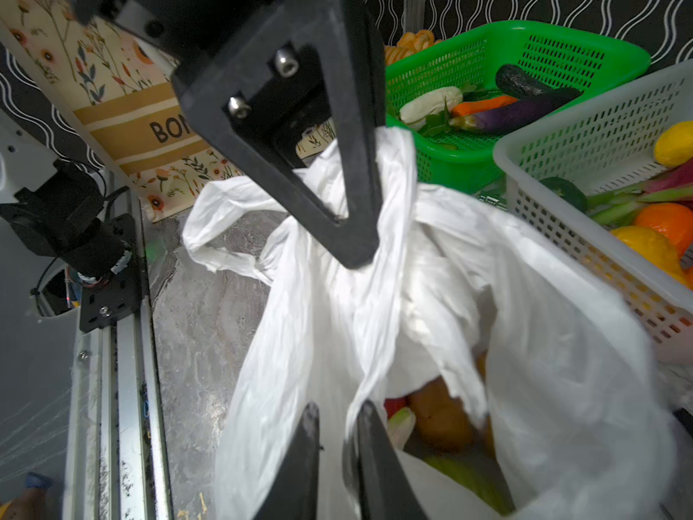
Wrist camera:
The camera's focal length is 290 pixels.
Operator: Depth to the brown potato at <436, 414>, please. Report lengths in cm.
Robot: 22.8
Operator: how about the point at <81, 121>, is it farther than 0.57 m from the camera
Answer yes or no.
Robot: No
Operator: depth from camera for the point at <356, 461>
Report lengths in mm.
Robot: 79
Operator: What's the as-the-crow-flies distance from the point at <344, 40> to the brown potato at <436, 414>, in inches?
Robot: 9.2
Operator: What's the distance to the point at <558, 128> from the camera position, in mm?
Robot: 333
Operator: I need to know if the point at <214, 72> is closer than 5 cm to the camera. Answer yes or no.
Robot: No
